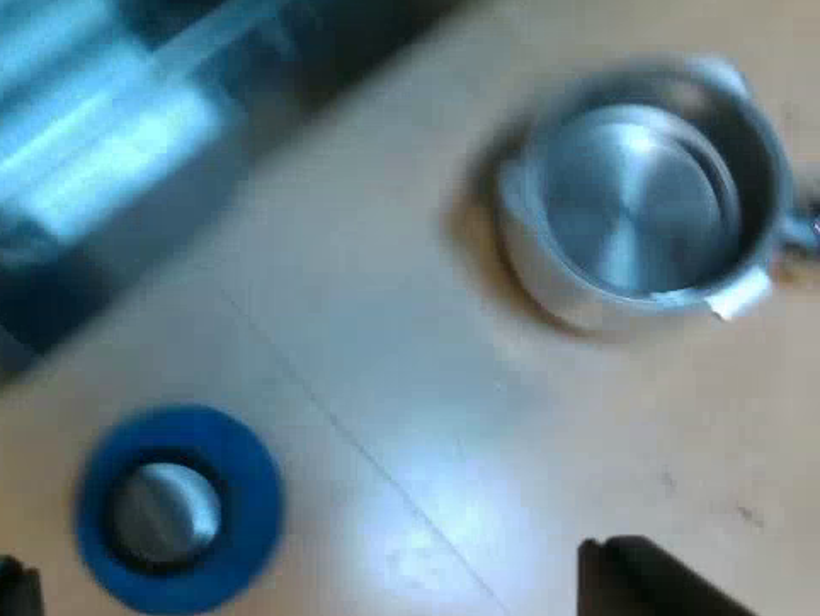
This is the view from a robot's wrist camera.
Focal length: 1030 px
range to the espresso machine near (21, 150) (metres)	0.211
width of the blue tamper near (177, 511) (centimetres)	5.0
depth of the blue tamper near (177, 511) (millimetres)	252
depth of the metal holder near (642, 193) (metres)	0.252
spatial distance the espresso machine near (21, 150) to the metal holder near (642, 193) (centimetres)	14.6
